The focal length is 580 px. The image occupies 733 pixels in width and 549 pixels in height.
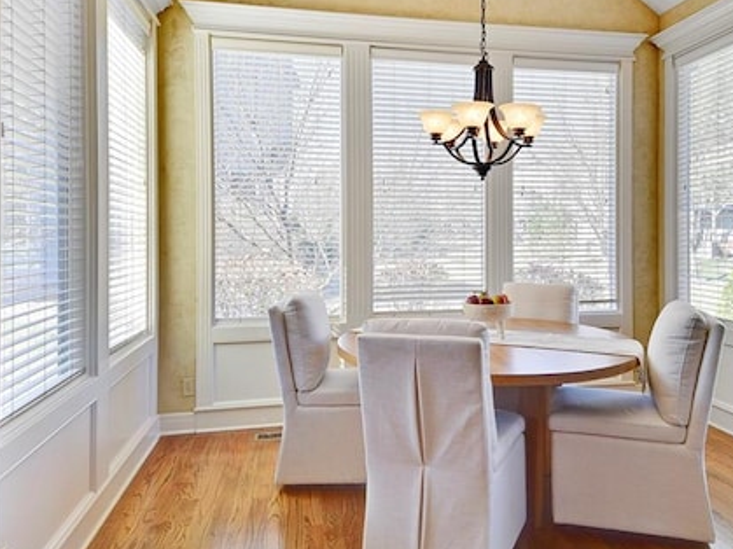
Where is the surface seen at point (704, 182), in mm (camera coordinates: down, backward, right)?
(-635, -3811, 2341)

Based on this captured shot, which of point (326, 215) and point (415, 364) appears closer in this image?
point (415, 364)

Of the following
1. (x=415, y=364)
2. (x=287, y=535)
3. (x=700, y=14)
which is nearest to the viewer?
(x=415, y=364)

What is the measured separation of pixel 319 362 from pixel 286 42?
218cm

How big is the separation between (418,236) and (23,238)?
251 centimetres

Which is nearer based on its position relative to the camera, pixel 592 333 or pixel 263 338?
pixel 592 333

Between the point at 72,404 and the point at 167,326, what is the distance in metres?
1.49

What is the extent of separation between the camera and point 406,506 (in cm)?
205

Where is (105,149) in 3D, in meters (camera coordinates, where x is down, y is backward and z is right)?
(-0.59, -2.82, -1.20)

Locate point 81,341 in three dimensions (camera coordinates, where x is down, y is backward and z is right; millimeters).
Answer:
(282, -2660, -1210)

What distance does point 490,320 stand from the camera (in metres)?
2.75

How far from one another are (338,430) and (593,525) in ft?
4.09

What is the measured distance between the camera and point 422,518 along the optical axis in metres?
2.04

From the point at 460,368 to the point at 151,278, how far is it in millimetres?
2497

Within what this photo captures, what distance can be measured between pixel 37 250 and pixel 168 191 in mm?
1677

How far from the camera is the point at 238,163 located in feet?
12.8

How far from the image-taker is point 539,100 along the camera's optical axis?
417 centimetres

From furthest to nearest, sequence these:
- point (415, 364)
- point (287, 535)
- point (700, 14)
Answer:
point (700, 14), point (287, 535), point (415, 364)

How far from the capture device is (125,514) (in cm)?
286

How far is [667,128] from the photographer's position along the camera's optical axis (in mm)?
4130

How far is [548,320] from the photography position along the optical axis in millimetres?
3373

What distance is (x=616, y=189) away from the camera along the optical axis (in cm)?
424

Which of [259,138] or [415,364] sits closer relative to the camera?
[415,364]
